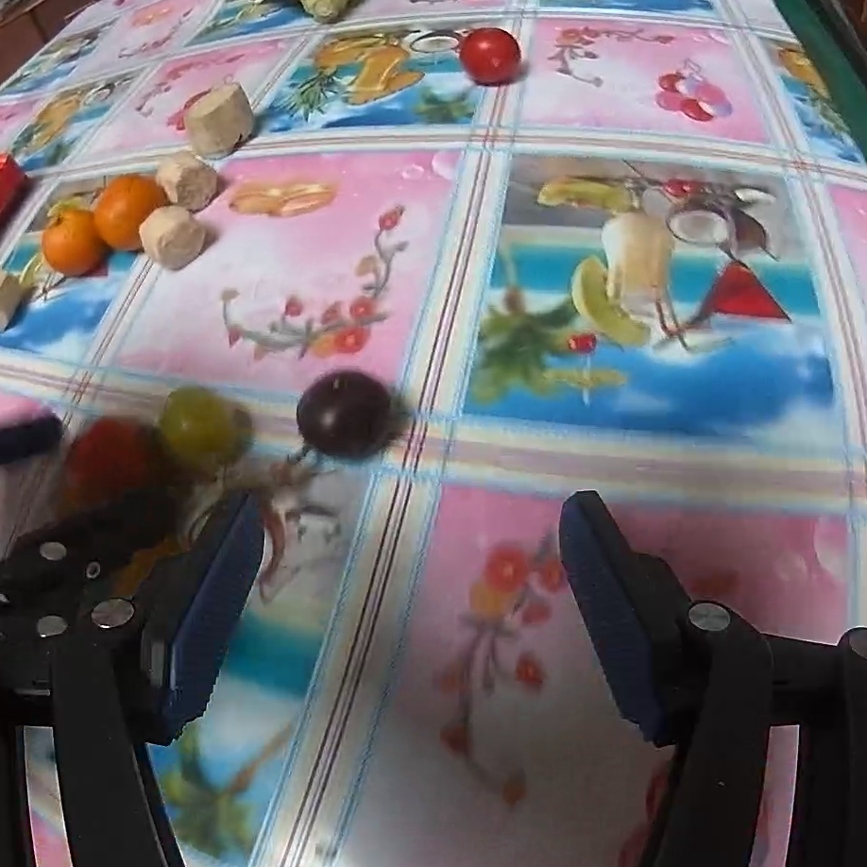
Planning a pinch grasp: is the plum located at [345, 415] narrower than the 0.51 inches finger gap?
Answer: No
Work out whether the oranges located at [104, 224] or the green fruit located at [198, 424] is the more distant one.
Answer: It's the oranges.
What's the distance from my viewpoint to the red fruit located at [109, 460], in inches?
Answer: Around 6.3 inches.
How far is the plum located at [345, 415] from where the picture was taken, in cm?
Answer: About 15.7 centimeters.
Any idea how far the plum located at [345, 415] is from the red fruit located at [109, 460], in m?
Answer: 0.076 meters
